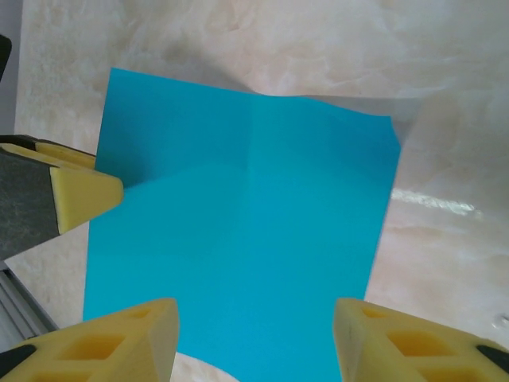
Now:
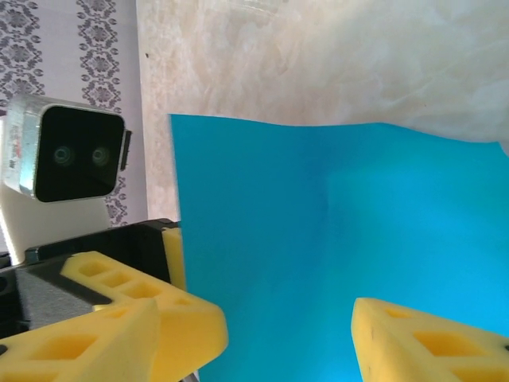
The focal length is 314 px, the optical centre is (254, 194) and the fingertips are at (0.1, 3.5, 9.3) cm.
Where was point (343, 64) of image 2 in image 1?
[296, 39]
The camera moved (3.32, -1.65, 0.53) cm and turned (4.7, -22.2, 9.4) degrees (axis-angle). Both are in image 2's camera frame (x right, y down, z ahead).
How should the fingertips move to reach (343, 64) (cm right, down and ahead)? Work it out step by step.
Match in image 1: (296, 39)
Lens distortion: small
Without the rotation = (296, 39) rotated by (-4.7, 22.2, -9.4) degrees = (401, 38)
Shift in x = 401 - 343 = 58 px
Pixels from centre = 401 - 254 = 147 px
Depth = (focal length * move right - pixels from centre * move ahead) / shift = (314 * 3.32 - 147 * 0.53) / 58 = (1042.48 - 77.91) / 58 = 964.57 / 58 = 16.6 cm
Right of the camera = (x - centre x) * depth / focal length = (343 - 254) * 16.6 / 314 = 4.7 cm
Down from the camera = (y - centre y) * depth / focal length = (64 - 194) * 16.6 / 314 = -6.9 cm
Offset = (right, down, depth) - fingertips = (4.7, -6.9, 16.6) - (0.1, 3.5, 9.3) = (4.6, -10.4, 7.3) cm
Between the fingers? no
